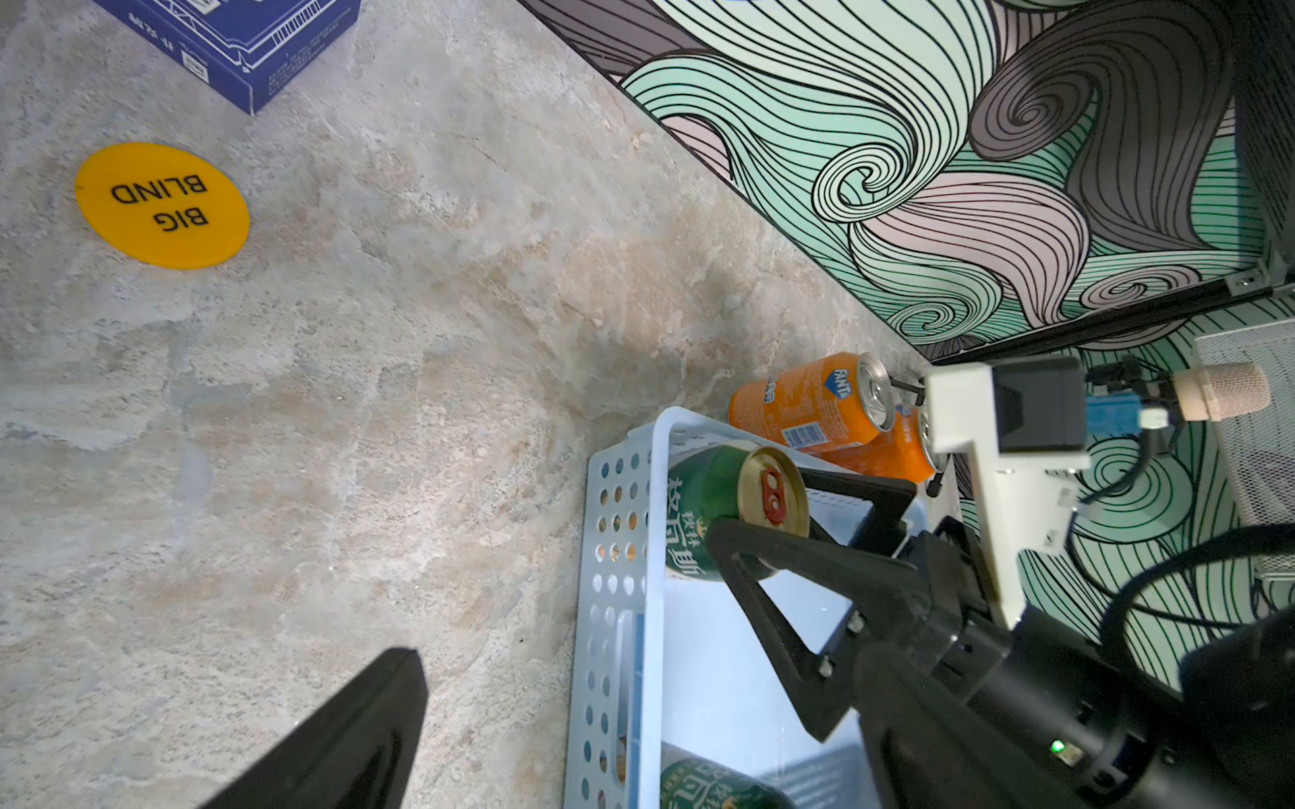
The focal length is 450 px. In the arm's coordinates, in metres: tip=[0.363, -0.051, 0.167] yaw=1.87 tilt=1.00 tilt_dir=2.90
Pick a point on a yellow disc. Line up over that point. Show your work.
Yellow disc: at (159, 200)
Spot straight below the gripper: (425, 623)
Error right in the picture ~ -0.127 m
Error up in the picture ~ 0.154 m
Picture right, in the arm's axes = (cos(yaw), sin(yaw)) = (cos(1.87), sin(1.87)) = (-0.295, 0.956)
Picture up, in the arm's axes = (-sin(yaw), cos(yaw)) = (-0.956, -0.295)
Move = error right * picture right + error up * picture up = -0.127 * (-0.295, 0.956) + 0.154 * (-0.956, -0.295) = (-0.110, -0.167) m
Target = tip + move = (0.363, -0.051) + (-0.110, -0.167) = (0.253, -0.218) m
Distance to move = sqrt((-0.110)**2 + (-0.167)**2) = 0.200 m
Lined up already (within 0.02 m)? 0.200 >= 0.02, so no
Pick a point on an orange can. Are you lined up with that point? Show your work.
Orange can: at (825, 408)
Spot straight below the gripper: (425, 623)
Error right in the picture ~ 0.223 m
Error up in the picture ~ 0.124 m
Picture right, in the arm's axes = (cos(yaw), sin(yaw)) = (cos(1.87), sin(1.87)) = (-0.295, 0.956)
Picture up, in the arm's axes = (-sin(yaw), cos(yaw)) = (-0.956, -0.295)
Move = error right * picture right + error up * picture up = 0.223 * (-0.295, 0.956) + 0.124 * (-0.956, -0.295) = (-0.184, 0.177) m
Target = tip + move = (0.363, -0.051) + (-0.184, 0.177) = (0.179, 0.126) m
Distance to move = sqrt((-0.184)**2 + 0.177**2) = 0.255 m
Lined up (within 0.02 m)? 0.255 >= 0.02, so no
